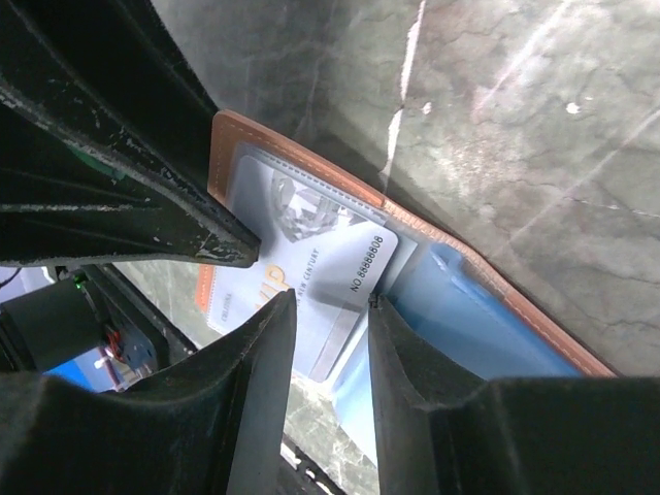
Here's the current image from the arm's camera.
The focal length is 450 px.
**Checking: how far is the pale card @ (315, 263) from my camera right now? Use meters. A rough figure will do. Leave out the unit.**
0.15

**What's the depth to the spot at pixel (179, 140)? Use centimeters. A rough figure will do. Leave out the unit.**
15

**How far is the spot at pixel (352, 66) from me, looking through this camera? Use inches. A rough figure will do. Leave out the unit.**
5

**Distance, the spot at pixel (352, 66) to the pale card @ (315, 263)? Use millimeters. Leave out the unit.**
63

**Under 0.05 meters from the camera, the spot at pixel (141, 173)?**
no

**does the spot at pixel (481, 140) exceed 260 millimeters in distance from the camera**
no

